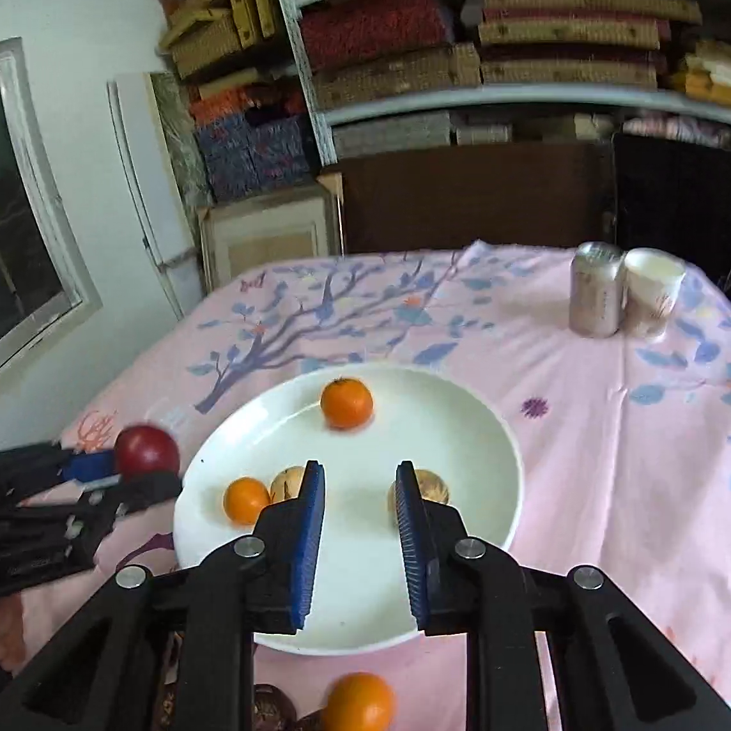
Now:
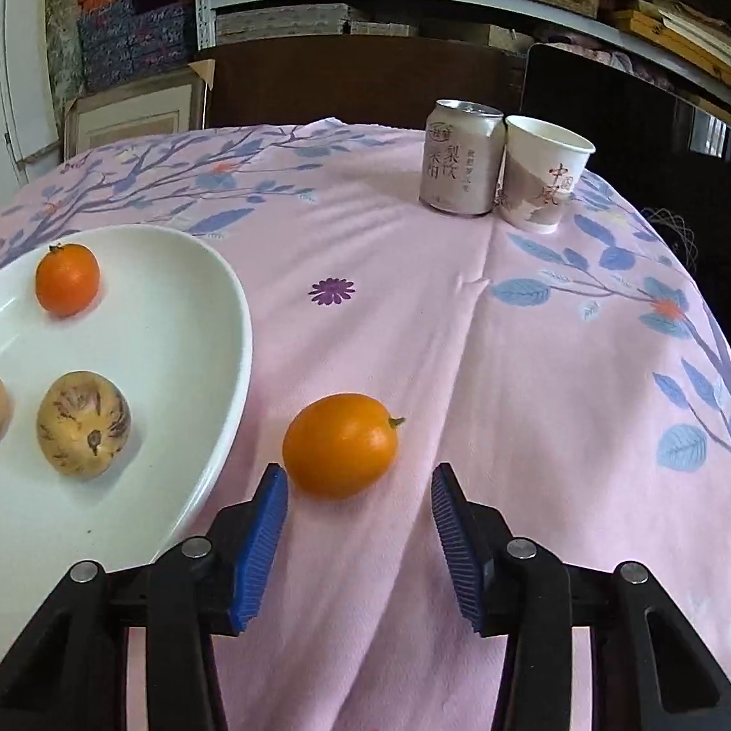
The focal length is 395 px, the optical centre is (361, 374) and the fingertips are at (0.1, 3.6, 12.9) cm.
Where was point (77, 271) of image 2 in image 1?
[359, 399]
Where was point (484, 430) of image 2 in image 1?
[633, 488]
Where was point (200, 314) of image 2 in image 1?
[469, 432]
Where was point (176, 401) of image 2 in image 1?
[470, 492]
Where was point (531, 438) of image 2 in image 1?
[658, 487]
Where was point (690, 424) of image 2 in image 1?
out of view
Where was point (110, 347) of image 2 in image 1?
[398, 454]
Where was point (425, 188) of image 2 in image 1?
[574, 318]
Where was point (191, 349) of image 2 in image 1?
[467, 455]
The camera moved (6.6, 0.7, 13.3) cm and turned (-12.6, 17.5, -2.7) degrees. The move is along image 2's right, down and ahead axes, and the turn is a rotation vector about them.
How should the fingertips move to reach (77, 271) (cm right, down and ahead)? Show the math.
Match in image 1: (359, 399)
Lens distortion: too large to triangulate
Estimated depth ≈ 17.7 cm
Right of the camera ≈ -16.2 cm
Down from the camera ≈ -5.9 cm
From the fingertips = (right, down, depth) - fingertips = (-16.2, -5.9, 17.7) - (0.1, 3.6, 12.9) = (-16.3, -9.5, 4.8) cm
Would the fingertips close on that exact spot? no
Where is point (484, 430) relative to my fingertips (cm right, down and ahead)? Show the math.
Match in image 1: (633, 488)
Lens distortion: too large to triangulate
Estimated depth ≈ 15.8 cm
Right of the camera ≈ 5.1 cm
Down from the camera ≈ 2.4 cm
From the fingertips = (right, down, depth) - fingertips = (5.1, 2.4, 15.8) - (0.1, 3.6, 12.9) = (5.0, -1.2, 2.9) cm
Would the fingertips close on that exact spot? no
